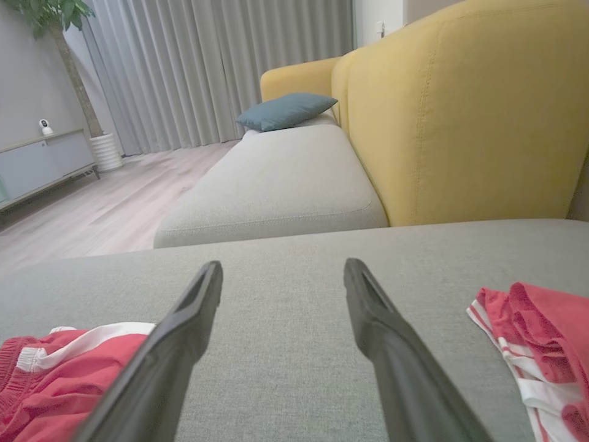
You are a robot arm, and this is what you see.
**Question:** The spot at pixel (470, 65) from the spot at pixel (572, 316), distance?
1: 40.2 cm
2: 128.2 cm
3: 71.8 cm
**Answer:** 1

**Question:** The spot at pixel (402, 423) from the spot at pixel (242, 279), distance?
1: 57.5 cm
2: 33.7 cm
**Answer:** 2

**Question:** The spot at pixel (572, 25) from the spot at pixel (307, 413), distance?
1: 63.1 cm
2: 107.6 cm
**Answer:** 1

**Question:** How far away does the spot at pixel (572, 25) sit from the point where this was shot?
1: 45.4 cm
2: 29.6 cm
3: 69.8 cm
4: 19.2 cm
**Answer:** 1

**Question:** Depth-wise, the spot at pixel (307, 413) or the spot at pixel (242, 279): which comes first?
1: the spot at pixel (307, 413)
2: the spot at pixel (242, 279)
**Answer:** 1

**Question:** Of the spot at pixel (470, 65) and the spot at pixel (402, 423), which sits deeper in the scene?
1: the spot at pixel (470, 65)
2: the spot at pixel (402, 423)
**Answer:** 1

